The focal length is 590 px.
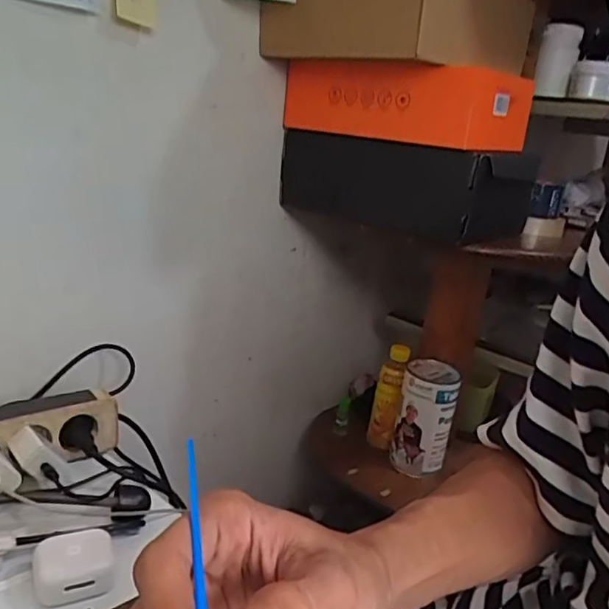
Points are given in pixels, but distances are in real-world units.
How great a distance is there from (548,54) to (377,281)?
473mm

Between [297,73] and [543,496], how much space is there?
0.652 m

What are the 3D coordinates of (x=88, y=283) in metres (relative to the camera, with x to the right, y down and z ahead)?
(-0.260, -0.025, 0.703)

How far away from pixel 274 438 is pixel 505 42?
0.720 meters

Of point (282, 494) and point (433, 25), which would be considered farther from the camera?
point (282, 494)

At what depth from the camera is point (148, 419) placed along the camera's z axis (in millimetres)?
821

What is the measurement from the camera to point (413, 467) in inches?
36.87

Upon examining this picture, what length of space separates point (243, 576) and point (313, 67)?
2.348 feet

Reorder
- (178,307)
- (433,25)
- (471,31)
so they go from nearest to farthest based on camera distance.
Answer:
(433,25), (471,31), (178,307)

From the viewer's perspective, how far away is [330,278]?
1042mm

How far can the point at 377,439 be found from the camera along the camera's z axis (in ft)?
3.304

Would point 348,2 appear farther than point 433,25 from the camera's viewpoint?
Yes

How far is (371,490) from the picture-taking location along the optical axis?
0.908m

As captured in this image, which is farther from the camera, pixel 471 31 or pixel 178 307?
pixel 178 307

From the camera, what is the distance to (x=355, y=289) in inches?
43.19

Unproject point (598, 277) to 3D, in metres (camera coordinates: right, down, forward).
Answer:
(0.156, -0.014, 0.312)

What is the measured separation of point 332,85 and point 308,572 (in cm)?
69.3

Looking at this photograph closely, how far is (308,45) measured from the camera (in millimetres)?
795

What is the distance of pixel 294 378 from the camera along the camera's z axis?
1.052 meters

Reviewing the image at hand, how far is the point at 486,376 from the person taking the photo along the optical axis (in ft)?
3.447

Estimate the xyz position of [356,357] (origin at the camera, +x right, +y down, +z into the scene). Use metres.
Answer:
(0.103, 0.104, 1.151)

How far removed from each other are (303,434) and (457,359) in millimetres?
322

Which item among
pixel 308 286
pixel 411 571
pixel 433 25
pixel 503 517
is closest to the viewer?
pixel 411 571
